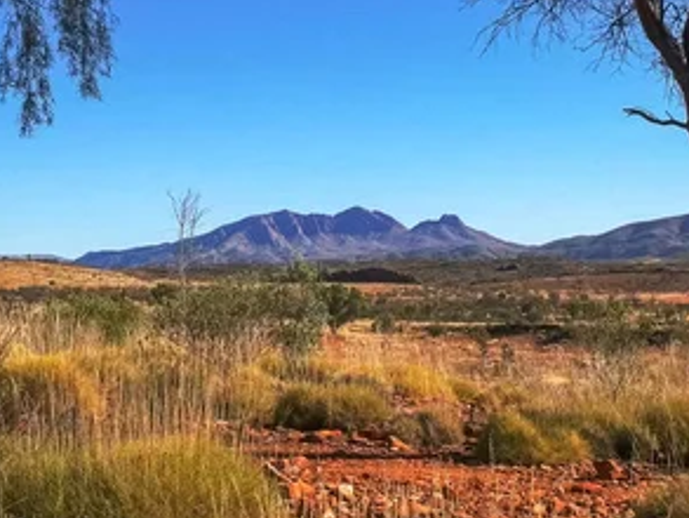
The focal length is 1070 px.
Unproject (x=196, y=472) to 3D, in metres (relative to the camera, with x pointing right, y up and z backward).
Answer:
(-0.84, -1.21, -6.11)

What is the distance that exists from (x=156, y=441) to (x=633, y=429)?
17.6ft

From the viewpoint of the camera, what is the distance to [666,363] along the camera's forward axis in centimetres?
1393

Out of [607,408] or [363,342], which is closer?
[607,408]

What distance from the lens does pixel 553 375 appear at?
16747 millimetres

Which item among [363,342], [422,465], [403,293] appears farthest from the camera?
[403,293]

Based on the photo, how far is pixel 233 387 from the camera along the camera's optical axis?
1119cm

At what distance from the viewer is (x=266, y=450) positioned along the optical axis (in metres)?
9.13

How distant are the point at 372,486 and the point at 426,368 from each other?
7487 millimetres

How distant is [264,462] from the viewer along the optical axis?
7.66 m

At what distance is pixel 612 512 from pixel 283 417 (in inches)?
177

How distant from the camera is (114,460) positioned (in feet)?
20.2

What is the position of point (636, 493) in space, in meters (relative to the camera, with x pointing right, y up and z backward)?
(2.11, -1.69, -8.01)

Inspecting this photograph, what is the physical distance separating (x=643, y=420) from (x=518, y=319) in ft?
101

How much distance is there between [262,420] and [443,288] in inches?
2619

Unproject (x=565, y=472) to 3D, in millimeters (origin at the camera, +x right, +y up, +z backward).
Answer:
(1776, -1714, -8872)

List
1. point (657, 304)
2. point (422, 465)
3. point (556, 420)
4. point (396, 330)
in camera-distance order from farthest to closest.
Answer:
point (657, 304), point (396, 330), point (556, 420), point (422, 465)

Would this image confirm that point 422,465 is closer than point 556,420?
Yes

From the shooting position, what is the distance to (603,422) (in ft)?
34.7

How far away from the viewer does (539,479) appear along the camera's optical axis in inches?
332

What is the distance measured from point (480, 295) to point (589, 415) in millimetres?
53188

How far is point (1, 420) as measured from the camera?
8.49 m

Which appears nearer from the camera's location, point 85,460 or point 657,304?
point 85,460
